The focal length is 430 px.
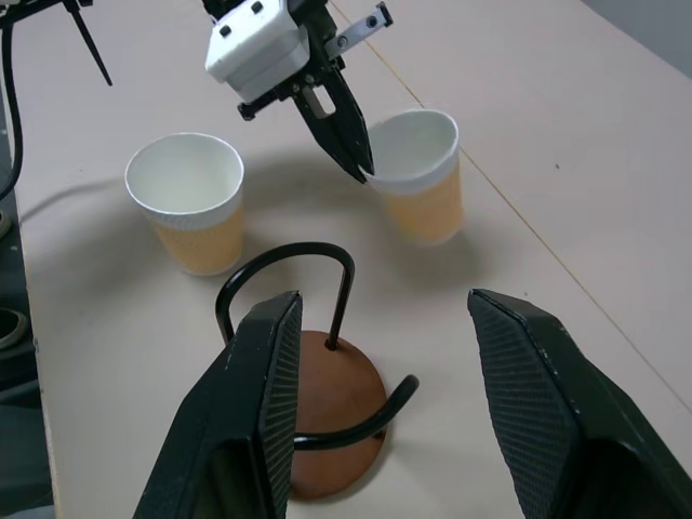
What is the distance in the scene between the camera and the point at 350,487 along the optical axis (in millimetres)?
258

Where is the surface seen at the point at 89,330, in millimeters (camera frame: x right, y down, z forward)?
(-177, 48, 297)

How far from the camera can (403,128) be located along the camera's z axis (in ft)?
1.029

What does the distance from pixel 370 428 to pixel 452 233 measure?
0.725 feet

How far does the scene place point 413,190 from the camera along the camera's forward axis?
291 mm

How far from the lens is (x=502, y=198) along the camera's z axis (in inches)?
15.93

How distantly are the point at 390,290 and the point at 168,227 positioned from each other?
0.168m

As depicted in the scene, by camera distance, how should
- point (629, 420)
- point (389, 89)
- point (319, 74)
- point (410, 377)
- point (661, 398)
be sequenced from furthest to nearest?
point (389, 89) → point (661, 398) → point (319, 74) → point (410, 377) → point (629, 420)

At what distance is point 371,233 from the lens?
36.3cm

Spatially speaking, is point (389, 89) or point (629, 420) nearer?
point (629, 420)

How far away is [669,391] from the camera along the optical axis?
0.316 metres

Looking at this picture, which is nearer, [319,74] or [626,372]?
[319,74]

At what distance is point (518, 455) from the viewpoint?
0.254ft

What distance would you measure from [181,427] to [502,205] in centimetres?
38.6

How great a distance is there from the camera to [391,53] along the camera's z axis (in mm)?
523

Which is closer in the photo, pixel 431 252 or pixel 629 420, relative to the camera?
pixel 629 420

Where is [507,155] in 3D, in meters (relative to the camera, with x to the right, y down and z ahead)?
(0.171, -0.109, 0.439)

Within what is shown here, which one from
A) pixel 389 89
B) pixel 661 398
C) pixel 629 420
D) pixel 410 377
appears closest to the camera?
pixel 629 420

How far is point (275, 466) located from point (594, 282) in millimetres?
372

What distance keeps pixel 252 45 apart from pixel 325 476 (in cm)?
24.3

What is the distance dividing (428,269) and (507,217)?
0.103 metres

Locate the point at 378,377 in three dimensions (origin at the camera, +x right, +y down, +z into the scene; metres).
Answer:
(0.026, 0.080, 0.293)

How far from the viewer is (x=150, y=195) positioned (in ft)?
0.942
